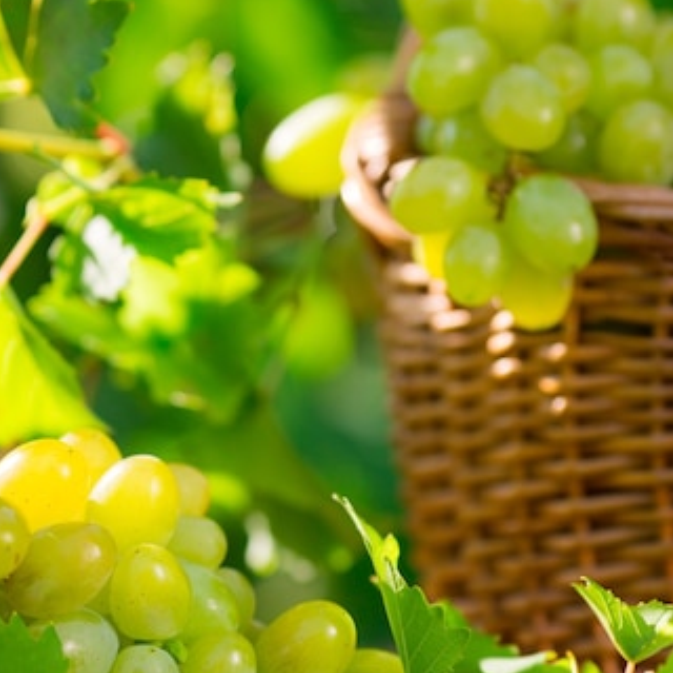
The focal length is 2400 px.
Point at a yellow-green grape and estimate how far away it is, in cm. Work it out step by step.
Location: (62, 570)
Opposite edges: (11, 606), (108, 533)
Size in the image = √((108 - 11)² + (606 - 533)²) = 121 px
True size ≈ 2.4 cm
Depth = focal length · true size / size in the image = 2400 · 2.4 / 121 = 47.6 cm
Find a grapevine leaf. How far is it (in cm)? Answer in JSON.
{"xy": [455, 657], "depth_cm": 46.4}
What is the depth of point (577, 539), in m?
0.610
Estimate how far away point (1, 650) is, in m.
0.453
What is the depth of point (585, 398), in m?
0.609
